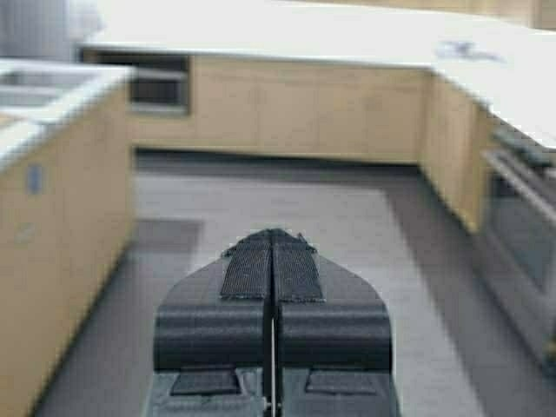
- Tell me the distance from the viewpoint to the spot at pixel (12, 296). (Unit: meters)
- 1.55 m
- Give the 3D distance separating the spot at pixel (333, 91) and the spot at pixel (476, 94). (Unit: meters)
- 1.15 m
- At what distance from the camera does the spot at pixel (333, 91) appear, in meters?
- 3.74 m
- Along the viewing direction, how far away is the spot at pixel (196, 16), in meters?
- 4.15 m
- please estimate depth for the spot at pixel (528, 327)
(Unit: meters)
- 2.14 m
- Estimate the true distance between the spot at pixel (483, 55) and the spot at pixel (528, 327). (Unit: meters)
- 2.12 m
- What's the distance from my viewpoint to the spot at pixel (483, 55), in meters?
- 3.63 m
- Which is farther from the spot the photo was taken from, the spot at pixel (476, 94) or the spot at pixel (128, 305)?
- The spot at pixel (476, 94)
